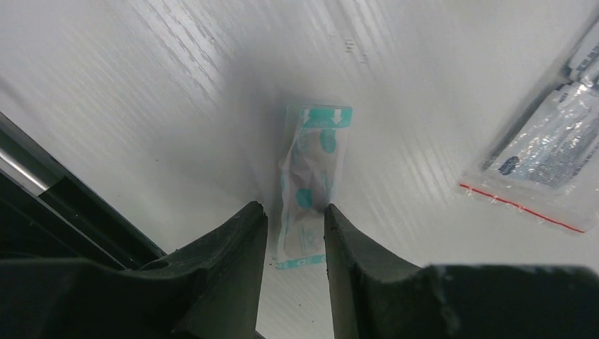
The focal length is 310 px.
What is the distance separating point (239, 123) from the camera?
13.4 cm

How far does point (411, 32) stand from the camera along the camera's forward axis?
0.399 feet

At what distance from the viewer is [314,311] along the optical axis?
0.194m

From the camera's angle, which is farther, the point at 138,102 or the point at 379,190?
the point at 379,190

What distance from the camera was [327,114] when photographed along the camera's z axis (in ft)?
0.440

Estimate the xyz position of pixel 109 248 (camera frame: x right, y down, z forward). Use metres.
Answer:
(-0.102, 0.040, 0.160)

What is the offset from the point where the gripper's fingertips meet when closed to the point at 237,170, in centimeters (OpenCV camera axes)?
(-2.6, -1.8, -0.5)

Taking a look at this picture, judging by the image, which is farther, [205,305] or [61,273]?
[205,305]

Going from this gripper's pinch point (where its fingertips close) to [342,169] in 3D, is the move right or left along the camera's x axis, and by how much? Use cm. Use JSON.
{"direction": "right", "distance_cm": 2.3}

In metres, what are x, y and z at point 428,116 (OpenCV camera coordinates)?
(0.057, -0.026, 0.138)

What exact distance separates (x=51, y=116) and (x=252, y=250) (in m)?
0.103

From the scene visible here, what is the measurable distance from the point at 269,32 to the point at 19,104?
0.107m

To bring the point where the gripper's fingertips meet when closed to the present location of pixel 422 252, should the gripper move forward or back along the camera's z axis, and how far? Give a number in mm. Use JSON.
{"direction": "forward", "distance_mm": 27}

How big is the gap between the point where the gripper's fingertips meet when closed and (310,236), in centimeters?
2.2

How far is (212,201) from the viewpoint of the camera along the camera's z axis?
0.152m

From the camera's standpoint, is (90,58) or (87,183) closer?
(90,58)

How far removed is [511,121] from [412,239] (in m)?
0.078

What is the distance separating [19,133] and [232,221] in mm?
103

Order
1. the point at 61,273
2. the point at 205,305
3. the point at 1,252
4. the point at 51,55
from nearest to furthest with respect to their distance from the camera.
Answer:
1. the point at 61,273
2. the point at 205,305
3. the point at 51,55
4. the point at 1,252

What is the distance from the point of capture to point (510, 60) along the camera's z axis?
129mm

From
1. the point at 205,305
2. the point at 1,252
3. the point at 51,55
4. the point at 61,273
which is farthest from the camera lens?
the point at 1,252

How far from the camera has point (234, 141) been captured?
138 mm

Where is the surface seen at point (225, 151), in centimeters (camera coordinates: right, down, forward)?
(-3.6, -1.0, 14.0)

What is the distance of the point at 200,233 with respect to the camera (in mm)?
160

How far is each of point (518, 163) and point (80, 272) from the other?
175 mm

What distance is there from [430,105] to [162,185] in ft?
0.424

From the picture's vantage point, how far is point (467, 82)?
0.435 feet
